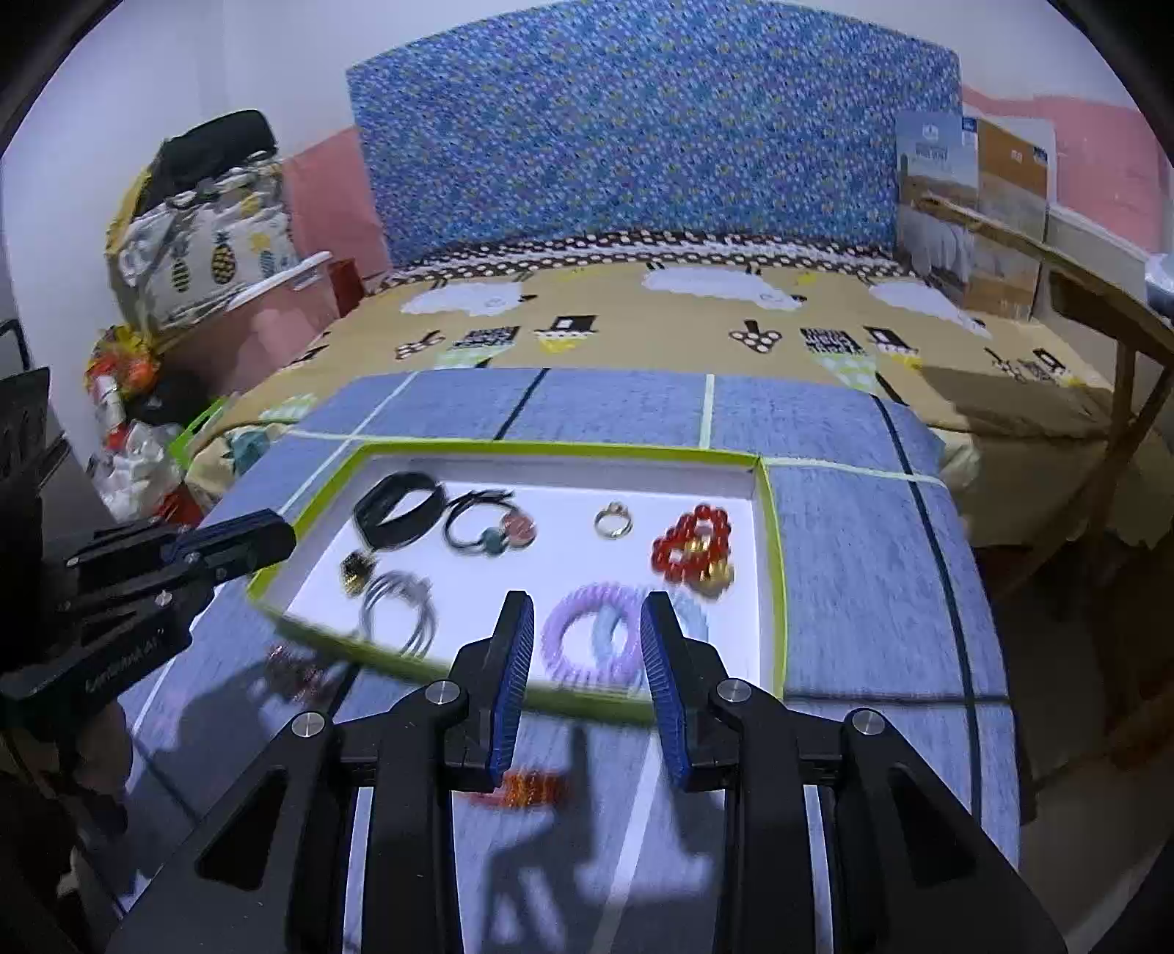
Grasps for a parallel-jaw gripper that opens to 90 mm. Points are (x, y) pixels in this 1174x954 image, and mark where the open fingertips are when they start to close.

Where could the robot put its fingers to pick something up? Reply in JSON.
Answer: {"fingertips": [[351, 531], [458, 497]]}

